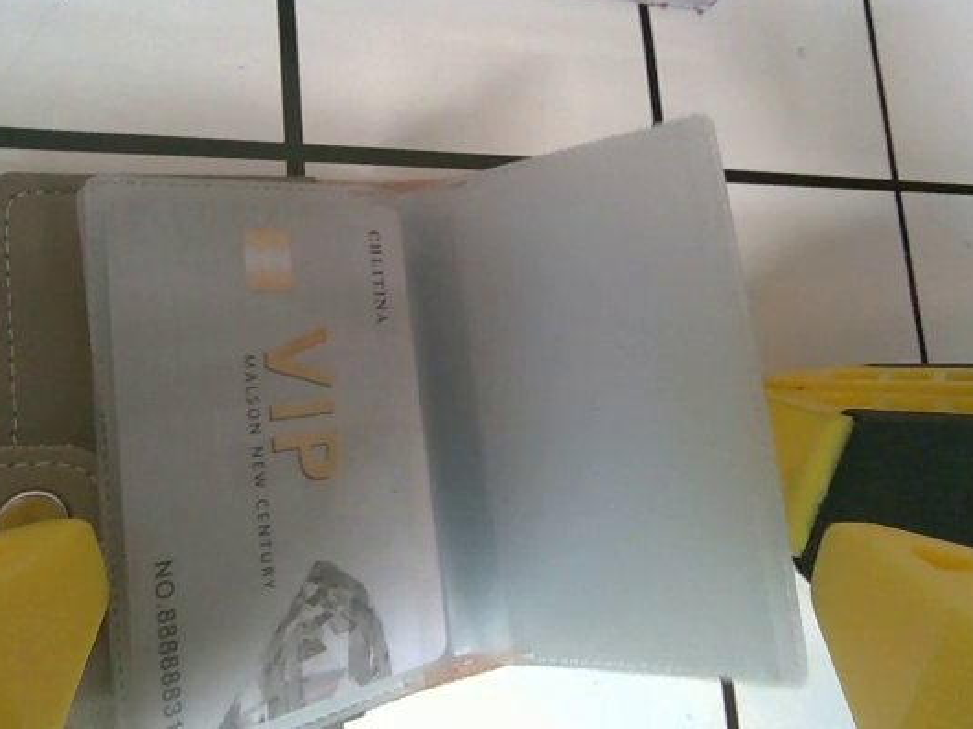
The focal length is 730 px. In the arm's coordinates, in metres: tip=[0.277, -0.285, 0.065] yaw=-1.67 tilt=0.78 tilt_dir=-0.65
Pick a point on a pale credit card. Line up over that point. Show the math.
Pale credit card: pixel (238, 549)
Where the gripper would land: (349, 519)
Gap right in the picture ≈ -0.021 m
Gap up in the picture ≈ -0.003 m
Picture right, in the arm's axes = (cos(yaw), sin(yaw)) = (cos(-1.67), sin(-1.67)) = (-0.099, -0.995)
Picture up, in the arm's axes = (-sin(yaw), cos(yaw)) = (0.995, -0.099)
Move = gap right · picture right + gap up · picture up = -0.021 · (-0.099, -0.995) + (-0.003) · (0.995, -0.099) = (-0.001, 0.021) m
New position = tip + move = (0.277, -0.285) + (-0.001, 0.021) = (0.276, -0.264) m
Length of the move = √((-0.001)² + 0.021²) = 0.021 m
Lined up before the move (within 0.02 m)? 0.021 ≥ 0.02, so no
